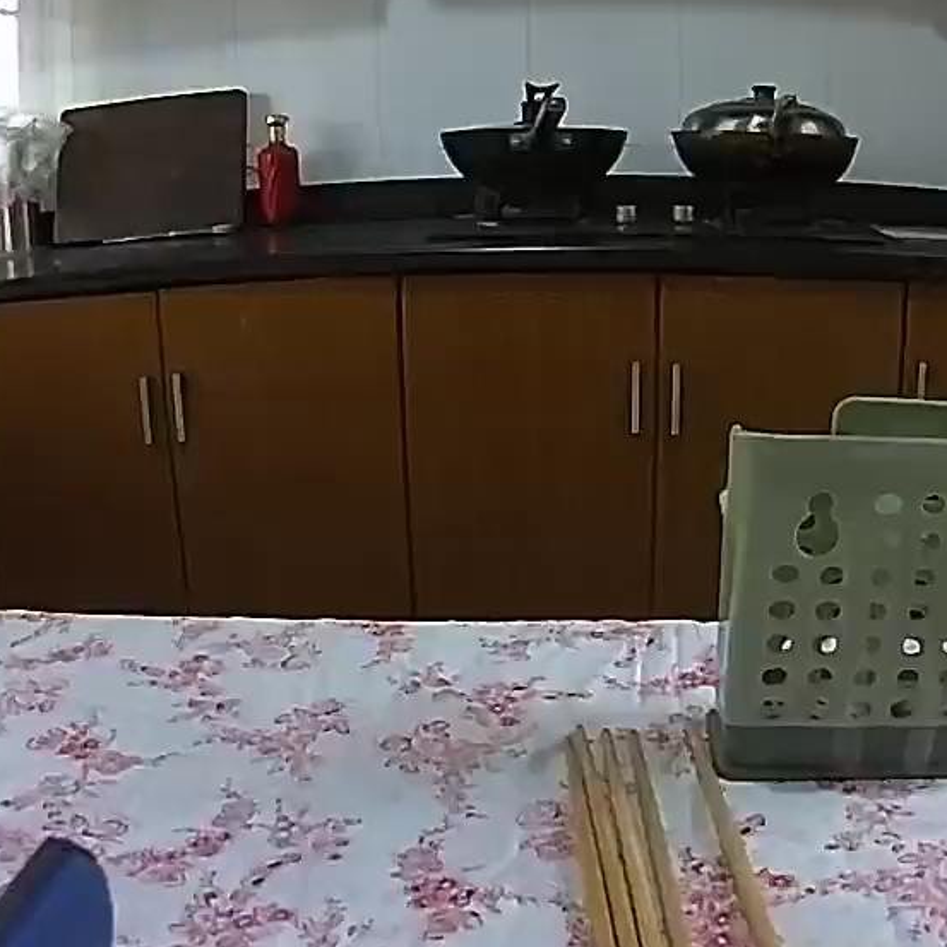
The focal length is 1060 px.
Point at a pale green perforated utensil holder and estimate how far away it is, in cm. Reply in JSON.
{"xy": [893, 543], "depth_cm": 36.9}
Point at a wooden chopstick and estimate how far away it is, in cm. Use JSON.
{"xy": [730, 845], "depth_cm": 35.9}
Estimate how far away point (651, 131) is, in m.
1.892
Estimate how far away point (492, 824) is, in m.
0.377
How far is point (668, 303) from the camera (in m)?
1.470
